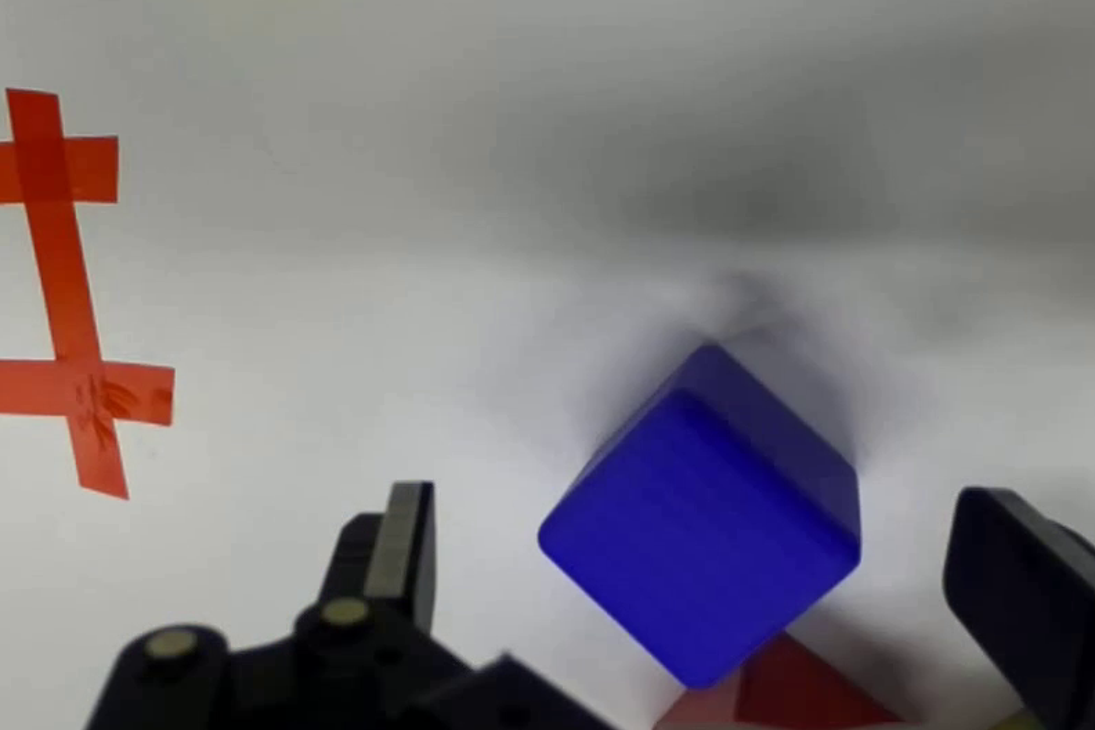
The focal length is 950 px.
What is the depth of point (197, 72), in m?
0.256
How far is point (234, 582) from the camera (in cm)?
29.8
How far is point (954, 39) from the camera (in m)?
0.199
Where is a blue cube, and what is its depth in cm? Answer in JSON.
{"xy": [700, 530], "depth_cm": 19.1}
